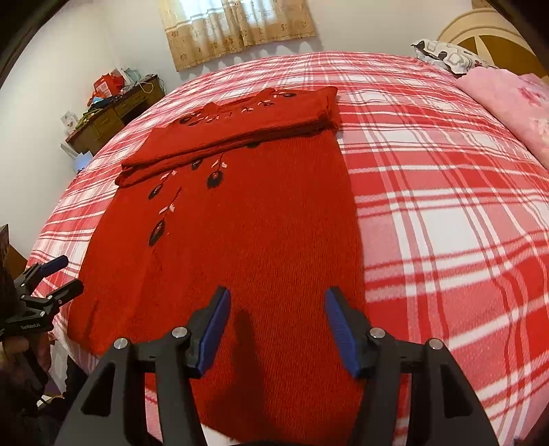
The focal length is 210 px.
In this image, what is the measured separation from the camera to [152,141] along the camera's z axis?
0.351m

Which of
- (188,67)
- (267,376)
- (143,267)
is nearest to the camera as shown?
(267,376)

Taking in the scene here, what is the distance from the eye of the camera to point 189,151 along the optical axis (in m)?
0.270

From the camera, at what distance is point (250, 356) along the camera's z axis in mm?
112

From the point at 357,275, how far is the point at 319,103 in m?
0.265

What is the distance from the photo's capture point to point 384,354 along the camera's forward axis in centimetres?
6.1

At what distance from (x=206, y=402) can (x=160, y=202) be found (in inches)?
8.50

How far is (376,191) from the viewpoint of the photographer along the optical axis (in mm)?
165

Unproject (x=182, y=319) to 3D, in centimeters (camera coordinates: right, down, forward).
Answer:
(-6.6, 5.8, 13.6)

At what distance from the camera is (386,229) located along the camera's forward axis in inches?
5.53

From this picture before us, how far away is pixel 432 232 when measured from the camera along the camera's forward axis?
128 millimetres

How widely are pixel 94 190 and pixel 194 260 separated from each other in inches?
16.59

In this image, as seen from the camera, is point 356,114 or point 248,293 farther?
point 356,114

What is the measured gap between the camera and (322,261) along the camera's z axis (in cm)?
13.9

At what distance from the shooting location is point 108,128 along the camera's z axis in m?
1.252

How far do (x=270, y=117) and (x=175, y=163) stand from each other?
14.8 centimetres

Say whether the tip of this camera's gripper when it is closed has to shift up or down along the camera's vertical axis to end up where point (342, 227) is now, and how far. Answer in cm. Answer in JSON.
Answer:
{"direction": "up", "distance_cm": 4.4}

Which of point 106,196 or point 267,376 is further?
point 106,196

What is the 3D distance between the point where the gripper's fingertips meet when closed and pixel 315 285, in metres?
0.025

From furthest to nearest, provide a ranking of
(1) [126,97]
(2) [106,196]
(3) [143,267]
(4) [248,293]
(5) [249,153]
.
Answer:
(1) [126,97] → (2) [106,196] → (5) [249,153] → (3) [143,267] → (4) [248,293]

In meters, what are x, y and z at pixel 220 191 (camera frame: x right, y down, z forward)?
(-0.056, -0.047, 0.210)

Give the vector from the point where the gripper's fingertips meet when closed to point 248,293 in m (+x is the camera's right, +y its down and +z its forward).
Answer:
(-0.019, 0.000, 0.009)

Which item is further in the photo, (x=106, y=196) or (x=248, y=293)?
(x=106, y=196)

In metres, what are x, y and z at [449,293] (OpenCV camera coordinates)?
(0.109, 0.035, 0.100)

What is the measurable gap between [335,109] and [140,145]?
18.01 inches

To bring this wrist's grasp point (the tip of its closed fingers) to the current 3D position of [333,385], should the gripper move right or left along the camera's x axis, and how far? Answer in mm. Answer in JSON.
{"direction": "right", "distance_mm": 29}

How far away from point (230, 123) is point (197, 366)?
0.330 metres
